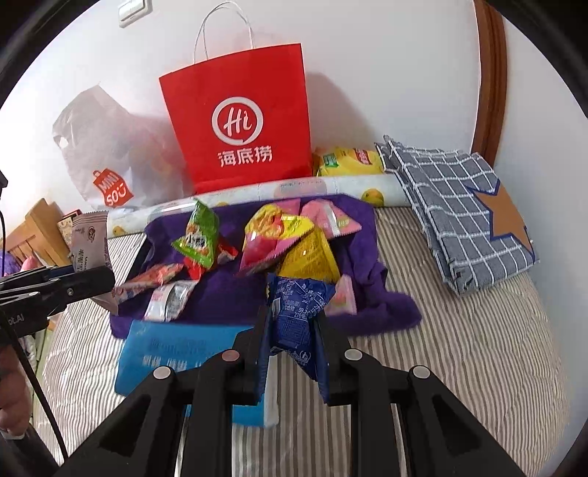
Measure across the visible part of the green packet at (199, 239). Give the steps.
Actual span: about 6.8 cm
Edges: (190, 258), (214, 212)
Span in the image = sqrt((214 - 190)^2 + (258 - 212)^2) = 52 px
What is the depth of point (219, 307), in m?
0.260
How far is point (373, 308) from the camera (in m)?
0.206
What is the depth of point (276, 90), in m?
0.264
